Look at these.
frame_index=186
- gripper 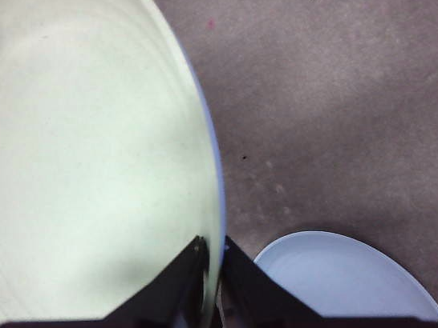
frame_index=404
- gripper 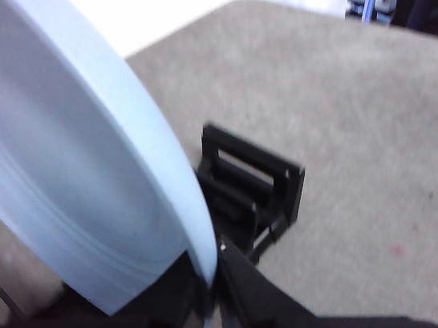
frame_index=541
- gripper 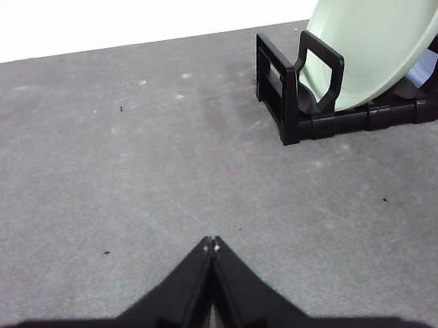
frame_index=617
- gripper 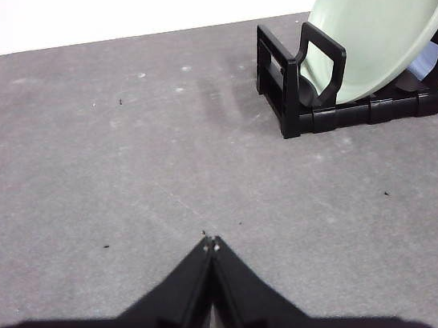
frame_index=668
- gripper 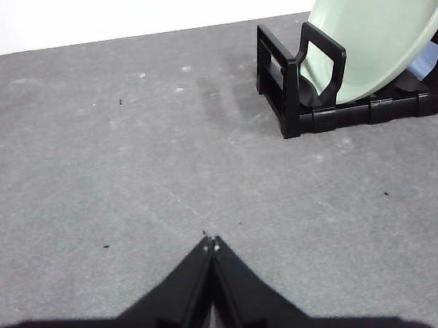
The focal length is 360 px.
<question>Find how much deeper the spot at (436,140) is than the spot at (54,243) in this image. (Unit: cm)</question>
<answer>About 6.7 cm.</answer>
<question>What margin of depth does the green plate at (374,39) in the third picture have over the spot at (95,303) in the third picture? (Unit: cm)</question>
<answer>About 14.3 cm.</answer>
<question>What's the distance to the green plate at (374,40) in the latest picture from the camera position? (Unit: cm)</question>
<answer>About 36.9 cm.</answer>
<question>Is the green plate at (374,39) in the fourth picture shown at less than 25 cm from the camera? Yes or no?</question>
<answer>No.</answer>
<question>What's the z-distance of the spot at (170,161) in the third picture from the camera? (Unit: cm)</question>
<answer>About 35.6 cm.</answer>
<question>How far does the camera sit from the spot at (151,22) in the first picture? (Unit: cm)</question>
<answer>About 13.3 cm.</answer>
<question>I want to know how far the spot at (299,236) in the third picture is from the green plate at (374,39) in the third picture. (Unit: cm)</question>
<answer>About 23.0 cm.</answer>
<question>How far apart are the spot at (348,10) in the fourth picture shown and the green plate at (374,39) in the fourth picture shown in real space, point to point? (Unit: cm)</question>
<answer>About 7.0 cm.</answer>
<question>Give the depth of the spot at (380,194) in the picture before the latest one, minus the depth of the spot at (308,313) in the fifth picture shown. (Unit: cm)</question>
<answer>7.7 cm.</answer>
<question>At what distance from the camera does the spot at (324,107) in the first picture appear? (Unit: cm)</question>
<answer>About 31.8 cm.</answer>
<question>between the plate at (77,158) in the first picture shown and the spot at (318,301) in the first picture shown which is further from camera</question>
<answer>The spot at (318,301) in the first picture shown.</answer>
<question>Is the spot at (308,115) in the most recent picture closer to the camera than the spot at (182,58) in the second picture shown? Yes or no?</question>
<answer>Yes.</answer>
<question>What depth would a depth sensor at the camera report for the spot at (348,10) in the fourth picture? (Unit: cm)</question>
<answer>About 41.9 cm.</answer>
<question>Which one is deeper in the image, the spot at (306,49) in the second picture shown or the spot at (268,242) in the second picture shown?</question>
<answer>The spot at (306,49) in the second picture shown.</answer>
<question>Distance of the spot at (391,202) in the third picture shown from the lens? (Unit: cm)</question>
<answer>About 28.6 cm.</answer>
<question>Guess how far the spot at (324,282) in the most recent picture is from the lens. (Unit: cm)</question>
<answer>About 22.6 cm.</answer>
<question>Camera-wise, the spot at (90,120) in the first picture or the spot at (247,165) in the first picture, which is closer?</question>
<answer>The spot at (90,120) in the first picture.</answer>
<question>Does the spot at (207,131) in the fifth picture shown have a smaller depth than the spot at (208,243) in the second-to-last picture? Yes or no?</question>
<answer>No.</answer>
